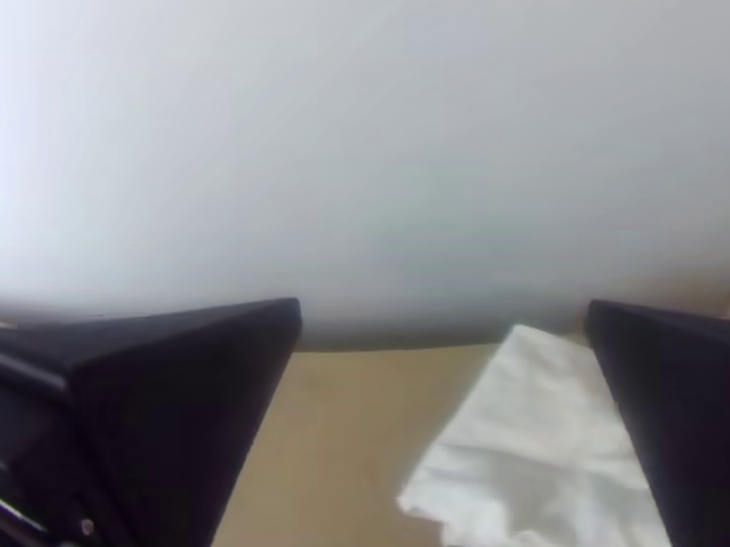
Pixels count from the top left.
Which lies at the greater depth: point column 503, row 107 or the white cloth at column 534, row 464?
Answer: Point column 503, row 107.
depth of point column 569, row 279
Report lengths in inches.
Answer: 21.2 inches.
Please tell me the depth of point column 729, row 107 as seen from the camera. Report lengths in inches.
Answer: 15.1 inches.
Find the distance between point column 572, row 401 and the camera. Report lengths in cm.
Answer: 28.7 centimeters.
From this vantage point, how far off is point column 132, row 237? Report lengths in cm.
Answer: 53.3 centimeters.
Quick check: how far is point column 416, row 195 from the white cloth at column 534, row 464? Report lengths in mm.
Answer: 300 millimeters.
